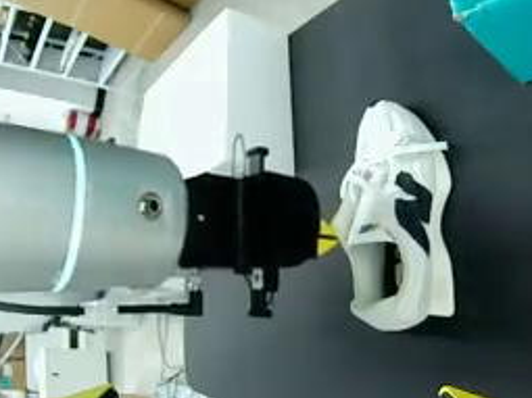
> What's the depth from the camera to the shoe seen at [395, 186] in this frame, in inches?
Roughly 19.0 in.
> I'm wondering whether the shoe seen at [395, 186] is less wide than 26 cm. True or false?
true
